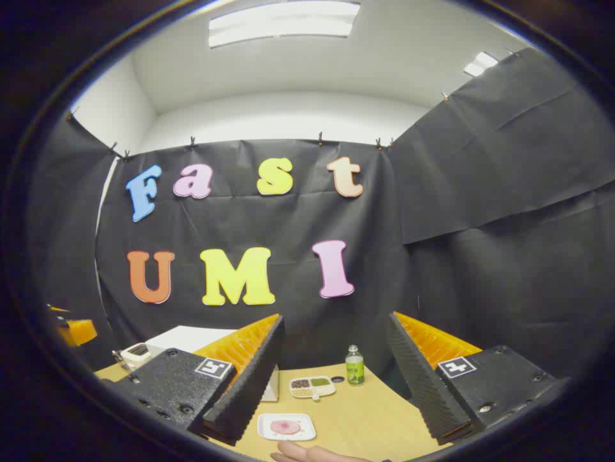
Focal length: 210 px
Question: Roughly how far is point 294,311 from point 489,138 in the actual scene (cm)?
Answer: Approximately 121 centimetres

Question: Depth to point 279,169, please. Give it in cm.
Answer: Approximately 108 centimetres

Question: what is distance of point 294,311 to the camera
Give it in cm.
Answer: Approximately 85 centimetres

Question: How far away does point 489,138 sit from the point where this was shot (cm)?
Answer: Approximately 50 centimetres

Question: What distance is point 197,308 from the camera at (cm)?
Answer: Approximately 81 centimetres

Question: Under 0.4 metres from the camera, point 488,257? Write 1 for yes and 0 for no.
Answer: 0

